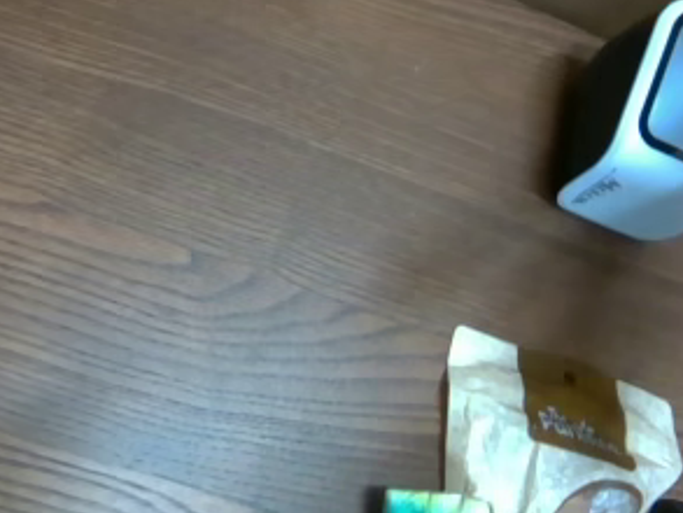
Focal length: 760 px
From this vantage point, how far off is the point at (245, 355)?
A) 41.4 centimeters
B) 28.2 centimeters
A) 41.4 centimeters
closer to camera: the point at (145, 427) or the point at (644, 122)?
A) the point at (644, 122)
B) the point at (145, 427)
B) the point at (145, 427)
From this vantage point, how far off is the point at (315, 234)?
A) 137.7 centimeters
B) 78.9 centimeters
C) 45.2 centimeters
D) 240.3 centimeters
C) 45.2 centimeters
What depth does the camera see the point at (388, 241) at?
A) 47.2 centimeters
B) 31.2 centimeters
A) 47.2 centimeters
